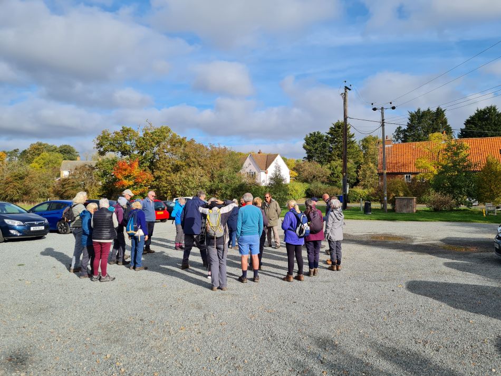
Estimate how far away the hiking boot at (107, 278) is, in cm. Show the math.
Edges: (99, 279), (115, 278)
True size ≈ 31.8 cm
Size in the image = √((115 - 99)² + (279 - 278)²) = 16 px
Focal length ≈ 380 px
Distance from the camera = focal length × true size / size in the image = 380 × 31.8 / 16 = 755.2 cm
